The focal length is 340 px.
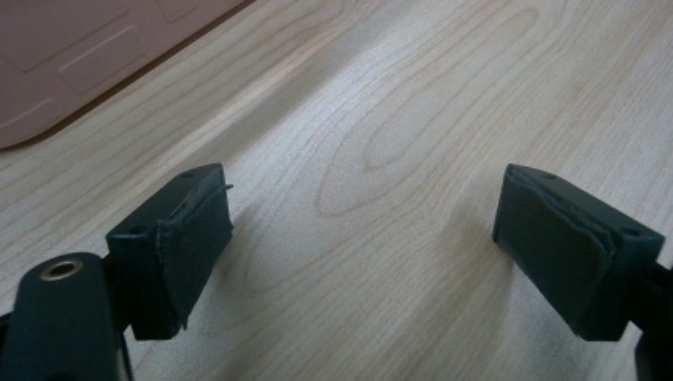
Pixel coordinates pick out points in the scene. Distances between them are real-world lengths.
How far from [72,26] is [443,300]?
129 mm

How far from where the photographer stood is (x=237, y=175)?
0.356 ft

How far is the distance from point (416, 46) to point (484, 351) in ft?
0.353

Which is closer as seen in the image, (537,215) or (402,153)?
(537,215)

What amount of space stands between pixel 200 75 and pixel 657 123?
0.163 metres

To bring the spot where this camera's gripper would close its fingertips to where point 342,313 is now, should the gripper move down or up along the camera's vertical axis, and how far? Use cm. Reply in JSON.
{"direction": "down", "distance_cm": 2.6}

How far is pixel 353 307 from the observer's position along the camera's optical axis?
0.302ft

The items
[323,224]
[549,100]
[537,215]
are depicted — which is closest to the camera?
[537,215]

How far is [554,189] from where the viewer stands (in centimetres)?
7.4

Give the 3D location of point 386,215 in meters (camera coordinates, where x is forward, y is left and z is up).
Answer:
(0.103, -0.015, -0.008)

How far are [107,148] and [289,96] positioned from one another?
0.063 metres

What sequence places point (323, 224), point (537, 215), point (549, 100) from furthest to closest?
point (549, 100) → point (323, 224) → point (537, 215)

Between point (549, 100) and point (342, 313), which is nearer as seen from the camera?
point (342, 313)

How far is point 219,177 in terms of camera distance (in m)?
0.086

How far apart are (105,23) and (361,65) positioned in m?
0.083

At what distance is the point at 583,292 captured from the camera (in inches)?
2.54

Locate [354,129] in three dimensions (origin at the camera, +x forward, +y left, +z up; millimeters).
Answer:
(116, -7, 20)

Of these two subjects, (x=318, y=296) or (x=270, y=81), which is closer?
(x=318, y=296)

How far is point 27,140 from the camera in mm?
110

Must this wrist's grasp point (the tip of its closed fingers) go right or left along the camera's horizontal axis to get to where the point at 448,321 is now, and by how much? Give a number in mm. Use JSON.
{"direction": "right", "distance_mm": 19}

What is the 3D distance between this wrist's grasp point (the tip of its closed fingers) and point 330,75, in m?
0.052

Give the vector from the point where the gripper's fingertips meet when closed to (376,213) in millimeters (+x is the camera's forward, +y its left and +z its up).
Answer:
(-9, -2, 0)

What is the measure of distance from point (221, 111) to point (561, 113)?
4.69 inches

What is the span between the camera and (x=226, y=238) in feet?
0.318

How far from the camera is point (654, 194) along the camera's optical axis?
0.107 metres

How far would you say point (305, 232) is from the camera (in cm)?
10.1

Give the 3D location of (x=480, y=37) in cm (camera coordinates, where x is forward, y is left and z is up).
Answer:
(13.6, -5.8, 6.1)
